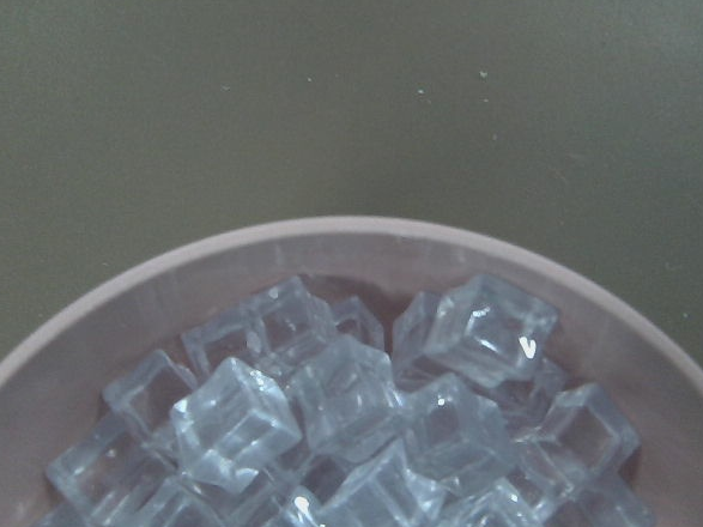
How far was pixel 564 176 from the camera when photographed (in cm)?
21.4

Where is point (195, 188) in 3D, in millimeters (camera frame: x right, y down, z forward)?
(-59, -28, 212)

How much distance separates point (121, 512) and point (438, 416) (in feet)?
0.29

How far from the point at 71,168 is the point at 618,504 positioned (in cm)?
21.6

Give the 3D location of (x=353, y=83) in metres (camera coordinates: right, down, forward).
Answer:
(0.001, -0.069, 0.214)

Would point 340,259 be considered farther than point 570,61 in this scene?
No

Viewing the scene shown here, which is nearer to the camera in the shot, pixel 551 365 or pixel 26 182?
pixel 551 365

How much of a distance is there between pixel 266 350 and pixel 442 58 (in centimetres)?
13.4

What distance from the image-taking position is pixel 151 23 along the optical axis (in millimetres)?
213

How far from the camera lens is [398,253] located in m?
0.16

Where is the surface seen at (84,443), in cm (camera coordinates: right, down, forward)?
(-7.0, 4.7, 14.6)

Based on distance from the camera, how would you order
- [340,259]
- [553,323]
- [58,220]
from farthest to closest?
[58,220], [340,259], [553,323]

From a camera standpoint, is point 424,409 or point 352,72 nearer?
point 424,409

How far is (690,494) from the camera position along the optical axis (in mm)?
148

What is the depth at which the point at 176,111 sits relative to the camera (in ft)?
0.70

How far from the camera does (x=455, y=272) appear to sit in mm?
158

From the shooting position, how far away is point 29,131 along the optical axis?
211 mm

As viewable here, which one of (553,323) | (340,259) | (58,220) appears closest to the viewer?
(553,323)

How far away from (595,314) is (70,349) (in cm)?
17.7

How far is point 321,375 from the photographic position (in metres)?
0.15

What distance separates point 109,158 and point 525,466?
0.18 metres

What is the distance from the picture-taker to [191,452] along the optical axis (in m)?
0.14

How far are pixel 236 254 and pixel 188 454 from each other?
0.05 metres
